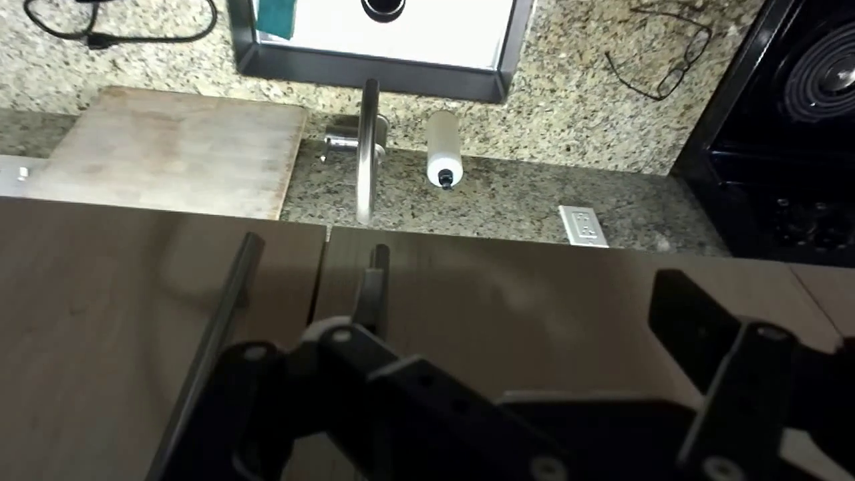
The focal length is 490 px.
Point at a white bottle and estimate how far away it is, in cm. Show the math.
Position in the image: (444, 150)
Edge pixels: (427, 149), (460, 149)
Span in the image = 460 - 427 = 33 px
True span ≈ 6.0 cm
Depth = focal length · true span / span in the image = 490 · 6.0 / 33 = 89.1 cm
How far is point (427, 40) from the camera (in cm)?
104.2
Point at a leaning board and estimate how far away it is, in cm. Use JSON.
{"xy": [180, 154], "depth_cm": 83.3}
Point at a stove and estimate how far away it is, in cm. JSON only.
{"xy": [789, 133], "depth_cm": 95.6}
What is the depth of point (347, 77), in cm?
97.5
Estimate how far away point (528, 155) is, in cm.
104.8
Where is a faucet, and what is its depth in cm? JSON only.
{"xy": [367, 154], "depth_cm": 64.9}
